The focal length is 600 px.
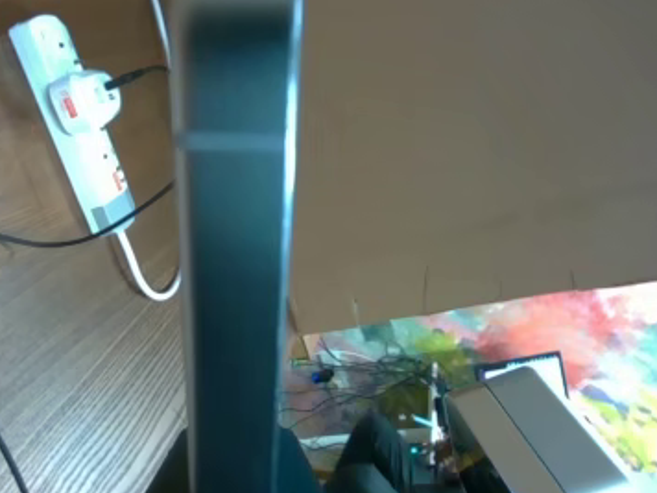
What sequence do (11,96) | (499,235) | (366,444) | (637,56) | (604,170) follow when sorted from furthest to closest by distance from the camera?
(366,444), (499,235), (604,170), (637,56), (11,96)

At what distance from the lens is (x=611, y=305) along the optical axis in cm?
263.8

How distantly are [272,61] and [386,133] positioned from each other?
85.3cm

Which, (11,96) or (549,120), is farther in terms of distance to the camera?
(549,120)

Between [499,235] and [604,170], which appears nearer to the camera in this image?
[604,170]

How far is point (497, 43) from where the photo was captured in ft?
2.669

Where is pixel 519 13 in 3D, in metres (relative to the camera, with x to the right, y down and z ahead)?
(0.237, -0.294, 0.796)

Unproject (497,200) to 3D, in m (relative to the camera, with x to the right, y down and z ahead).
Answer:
(0.238, -0.066, 0.905)

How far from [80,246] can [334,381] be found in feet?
7.395

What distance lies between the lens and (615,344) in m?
2.700

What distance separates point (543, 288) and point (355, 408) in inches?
66.43

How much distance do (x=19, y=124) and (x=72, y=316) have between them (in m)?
0.172

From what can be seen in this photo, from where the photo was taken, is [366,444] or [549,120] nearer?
[549,120]

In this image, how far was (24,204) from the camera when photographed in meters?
0.466

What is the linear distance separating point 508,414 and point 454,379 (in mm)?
2551

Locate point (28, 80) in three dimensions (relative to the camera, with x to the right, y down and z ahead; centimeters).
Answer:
(-26.5, -14.7, 49.5)

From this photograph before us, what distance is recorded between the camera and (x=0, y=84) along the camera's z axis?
0.464 metres

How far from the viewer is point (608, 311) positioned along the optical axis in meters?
2.645

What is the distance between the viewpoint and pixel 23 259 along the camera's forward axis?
452 mm

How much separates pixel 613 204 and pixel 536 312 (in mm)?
1883

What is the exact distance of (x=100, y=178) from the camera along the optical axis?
53.4cm

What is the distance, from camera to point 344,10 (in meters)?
0.815

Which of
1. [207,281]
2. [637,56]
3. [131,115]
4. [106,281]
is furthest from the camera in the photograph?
[637,56]
